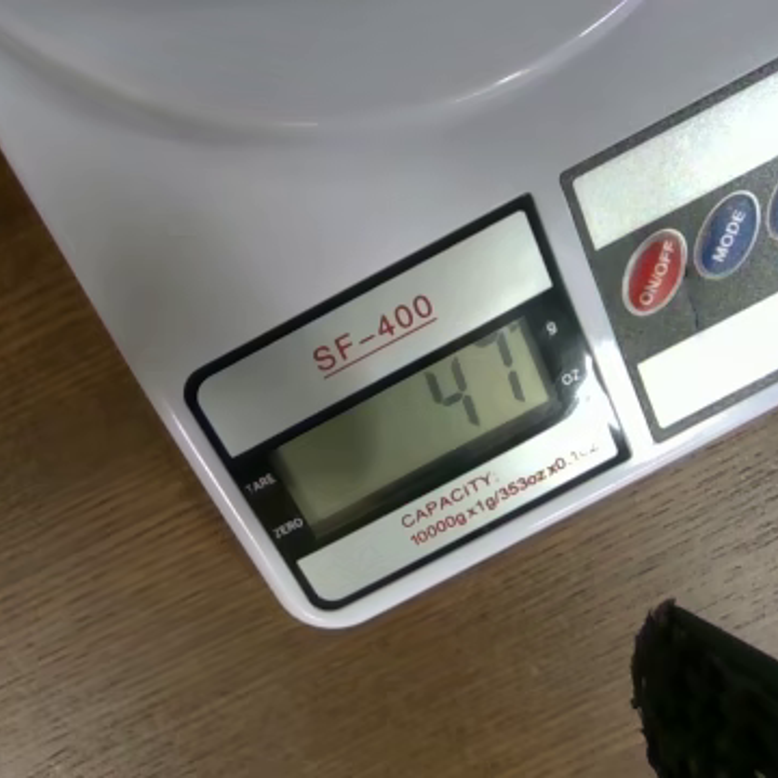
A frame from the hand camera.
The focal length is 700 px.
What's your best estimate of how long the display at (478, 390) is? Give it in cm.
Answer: 5.2 cm
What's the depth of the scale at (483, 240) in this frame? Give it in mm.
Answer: 120 mm
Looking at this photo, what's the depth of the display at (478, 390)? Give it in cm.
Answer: 12.8 cm
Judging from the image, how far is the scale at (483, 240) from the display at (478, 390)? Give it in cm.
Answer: 2.7 cm
